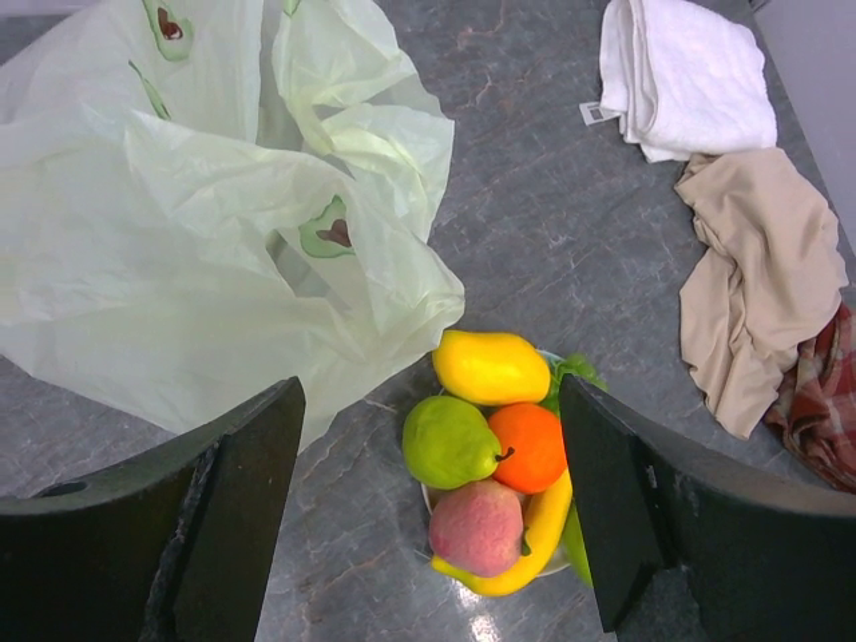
[request] For a two-finger grasp, how wide is the yellow mango near x=491, y=367? Answer in centimetres.
[reply] 6.2
[request] What's the length of the vector from the green pear near x=448, y=440 to the pink peach near x=478, y=526? Answer in centimetres.
[reply] 6.9
[request] Using depth, how far is the curved banana near x=535, y=542 from the orange near x=531, y=446? Answer in centimetres.
[reply] 8.4
